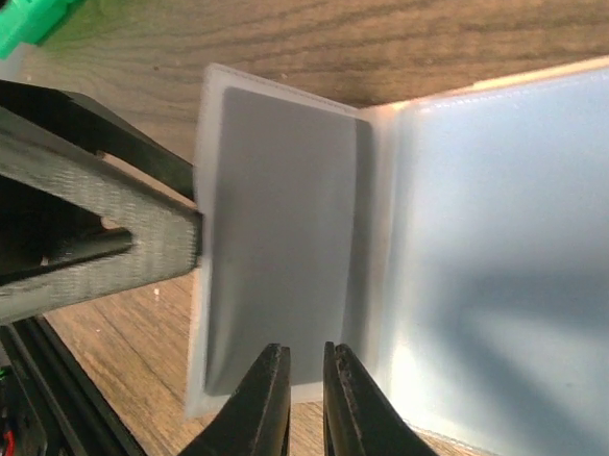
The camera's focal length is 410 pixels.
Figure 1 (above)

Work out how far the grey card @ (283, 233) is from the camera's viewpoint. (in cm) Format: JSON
{"estimate_cm": 11.9}
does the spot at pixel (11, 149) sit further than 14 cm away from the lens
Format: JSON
{"estimate": false}
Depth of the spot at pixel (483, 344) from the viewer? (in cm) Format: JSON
{"estimate_cm": 11.3}
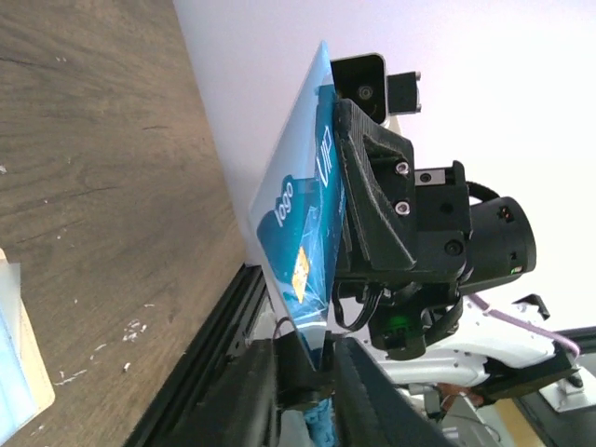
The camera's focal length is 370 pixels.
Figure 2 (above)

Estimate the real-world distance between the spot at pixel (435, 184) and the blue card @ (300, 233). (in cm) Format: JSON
{"estimate_cm": 13.2}
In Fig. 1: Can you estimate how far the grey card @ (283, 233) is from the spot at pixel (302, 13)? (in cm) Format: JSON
{"estimate_cm": 11.2}
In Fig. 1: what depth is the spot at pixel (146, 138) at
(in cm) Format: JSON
{"estimate_cm": 14.1}
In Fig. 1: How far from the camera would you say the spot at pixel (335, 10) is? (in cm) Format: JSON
{"estimate_cm": 16.4}
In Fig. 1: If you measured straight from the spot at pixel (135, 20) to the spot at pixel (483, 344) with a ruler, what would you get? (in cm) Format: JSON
{"estimate_cm": 30.7}
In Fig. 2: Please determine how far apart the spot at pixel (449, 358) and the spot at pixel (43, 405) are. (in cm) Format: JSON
{"estimate_cm": 40.1}
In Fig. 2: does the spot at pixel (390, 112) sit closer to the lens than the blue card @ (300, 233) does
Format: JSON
{"estimate": false}
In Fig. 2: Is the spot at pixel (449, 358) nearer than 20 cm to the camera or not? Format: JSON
{"estimate": false}
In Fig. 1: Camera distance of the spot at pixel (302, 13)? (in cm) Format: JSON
{"estimate_cm": 17.7}
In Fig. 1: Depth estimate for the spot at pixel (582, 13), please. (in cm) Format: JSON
{"estimate_cm": 10.7}
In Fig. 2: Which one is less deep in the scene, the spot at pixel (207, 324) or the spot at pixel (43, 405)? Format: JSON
{"estimate": "spot at pixel (43, 405)"}
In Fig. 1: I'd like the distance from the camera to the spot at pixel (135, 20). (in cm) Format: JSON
{"estimate_cm": 28.9}
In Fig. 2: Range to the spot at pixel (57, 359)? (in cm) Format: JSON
{"estimate_cm": 24.6}
